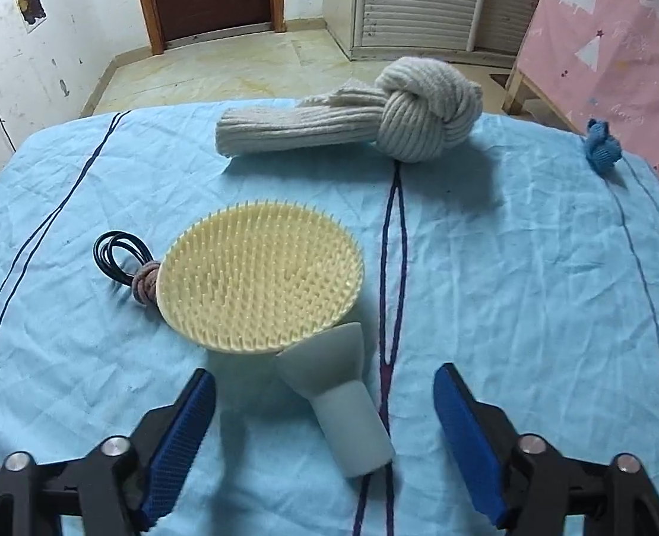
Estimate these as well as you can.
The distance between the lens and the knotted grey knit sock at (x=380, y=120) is 17.6 cm.
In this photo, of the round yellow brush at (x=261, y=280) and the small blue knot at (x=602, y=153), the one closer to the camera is the round yellow brush.
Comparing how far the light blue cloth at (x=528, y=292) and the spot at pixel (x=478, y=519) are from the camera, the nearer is the spot at pixel (x=478, y=519).
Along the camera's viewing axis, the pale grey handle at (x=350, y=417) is 10.8 cm out.
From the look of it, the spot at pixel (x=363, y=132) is 18.1 cm from the camera.
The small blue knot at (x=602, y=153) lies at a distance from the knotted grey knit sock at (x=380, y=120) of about 17.7 cm.
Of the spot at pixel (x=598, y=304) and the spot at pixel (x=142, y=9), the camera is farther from the spot at pixel (x=142, y=9).
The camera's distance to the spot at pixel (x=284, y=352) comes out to 11.0 cm.
